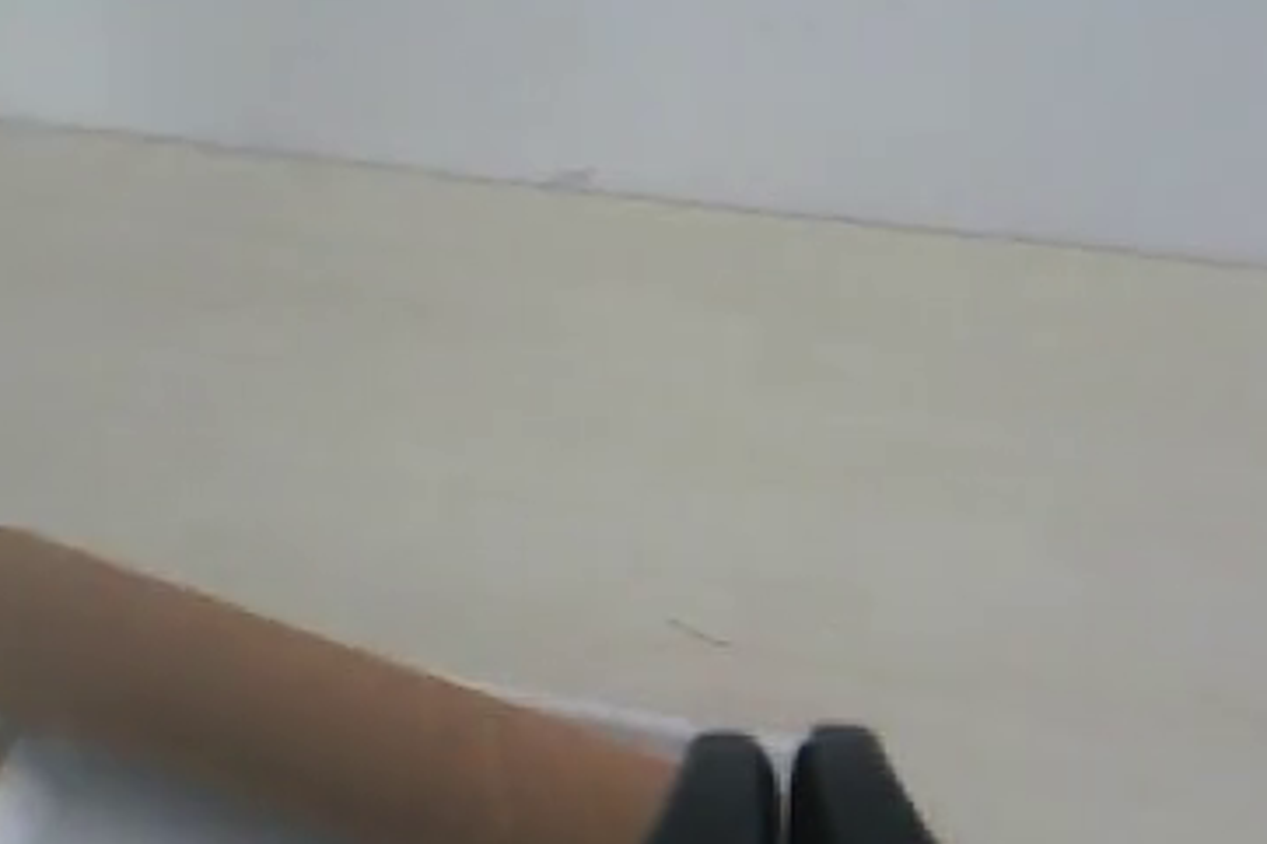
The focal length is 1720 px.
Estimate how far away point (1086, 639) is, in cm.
56.6
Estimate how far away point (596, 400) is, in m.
0.660
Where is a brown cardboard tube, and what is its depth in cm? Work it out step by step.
Position in the image: (526, 807)
Endpoints: (253, 805), (316, 638)
Size in pixels = √((316 - 253)² + (805 - 638)²) = 178 px
Real size ≈ 4.8 cm
Depth = focal length · real size / size in pixels = 1720 · 4.8 / 178 = 46.4 cm
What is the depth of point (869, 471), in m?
0.628
